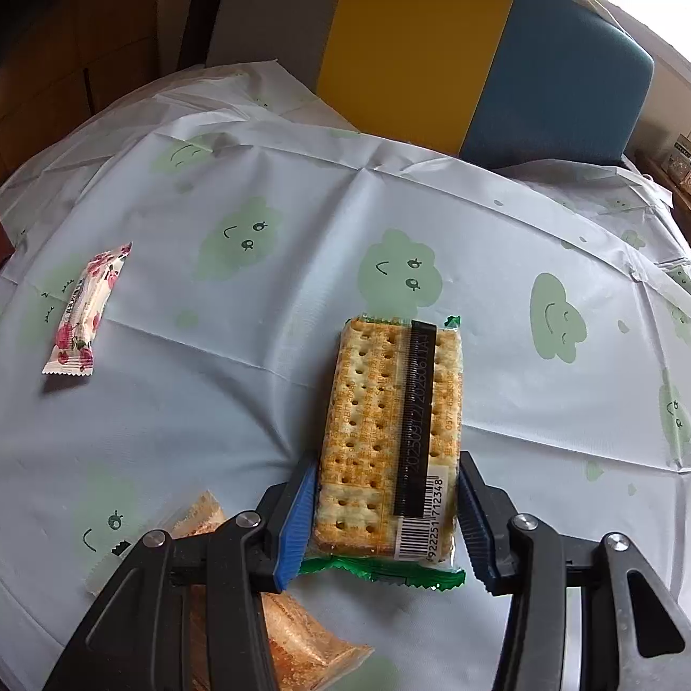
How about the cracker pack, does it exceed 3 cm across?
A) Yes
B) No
A
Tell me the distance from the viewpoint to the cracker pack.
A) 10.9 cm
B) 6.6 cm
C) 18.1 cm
A
